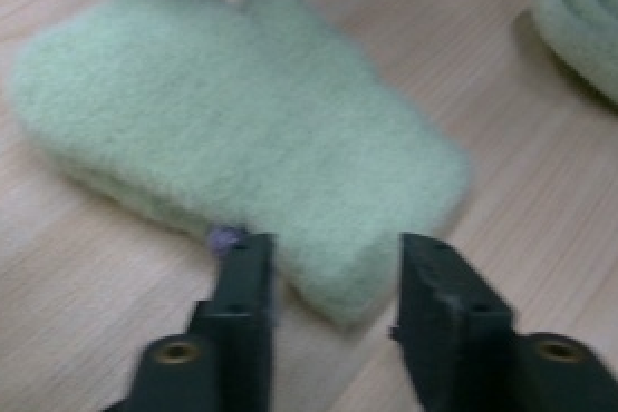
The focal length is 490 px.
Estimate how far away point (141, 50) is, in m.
0.125
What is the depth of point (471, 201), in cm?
14.2
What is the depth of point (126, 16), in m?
0.121
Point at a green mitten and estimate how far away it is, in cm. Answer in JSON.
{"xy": [239, 148], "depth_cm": 10.1}
